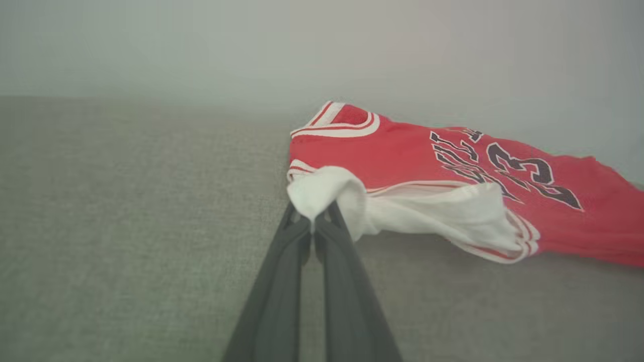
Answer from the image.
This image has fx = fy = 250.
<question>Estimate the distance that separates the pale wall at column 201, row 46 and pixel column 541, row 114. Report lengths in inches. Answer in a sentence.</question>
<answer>The straight-line distance between the pale wall at column 201, row 46 and pixel column 541, row 114 is 22.8 inches.</answer>
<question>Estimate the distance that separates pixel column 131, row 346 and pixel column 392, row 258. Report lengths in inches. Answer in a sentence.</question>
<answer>The straight-line distance between pixel column 131, row 346 and pixel column 392, row 258 is 6.1 inches.</answer>
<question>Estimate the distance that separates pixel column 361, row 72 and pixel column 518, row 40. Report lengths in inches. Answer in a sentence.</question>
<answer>The straight-line distance between pixel column 361, row 72 and pixel column 518, row 40 is 8.9 inches.</answer>
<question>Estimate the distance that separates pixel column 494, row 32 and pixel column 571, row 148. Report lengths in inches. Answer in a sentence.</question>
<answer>The straight-line distance between pixel column 494, row 32 and pixel column 571, row 148 is 12.7 inches.</answer>
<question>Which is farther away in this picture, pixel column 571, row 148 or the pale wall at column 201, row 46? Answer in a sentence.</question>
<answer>Of the pair pixel column 571, row 148 and the pale wall at column 201, row 46, the one farther out is pixel column 571, row 148.</answer>
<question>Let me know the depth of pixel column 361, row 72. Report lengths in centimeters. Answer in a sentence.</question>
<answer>The z-distance from the camera to pixel column 361, row 72 is 38.6 centimeters.</answer>
